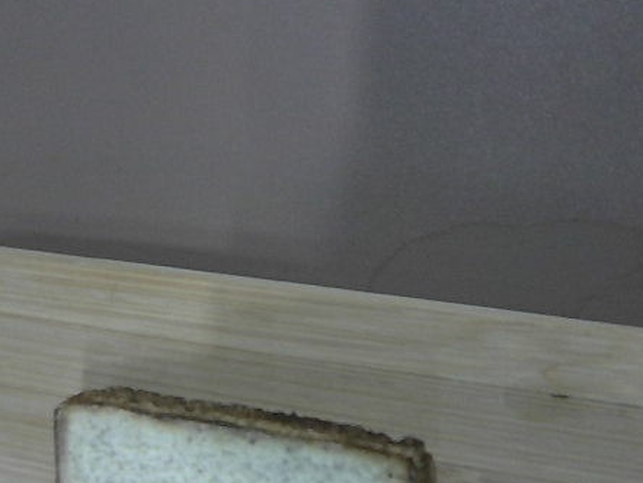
| camera range to the spot at pixel (133,165) | 9 inches |
| camera range to the spot at pixel (154,60) | 9 inches |
| camera range to the spot at pixel (229,143) | 8 inches |
| camera range to the spot at pixel (502,175) | 8 inches |
| camera range to the spot at pixel (504,393) | 7 inches |
| camera range to the spot at pixel (499,447) | 7 inches |
| the spot at pixel (117,432) depth (from camera) | 7 inches |
| line length the spot at pixel (117,432) to the spot at pixel (229,143) | 4 inches |
